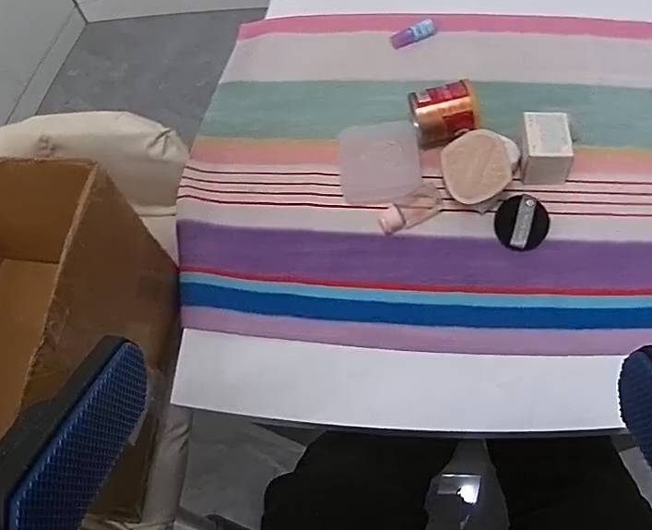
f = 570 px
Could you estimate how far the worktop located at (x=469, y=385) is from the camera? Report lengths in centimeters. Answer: 46.9
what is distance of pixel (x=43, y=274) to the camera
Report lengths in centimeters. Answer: 64.2
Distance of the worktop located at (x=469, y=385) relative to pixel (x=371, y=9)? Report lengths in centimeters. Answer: 48.0
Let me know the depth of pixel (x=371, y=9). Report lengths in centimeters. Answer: 67.4
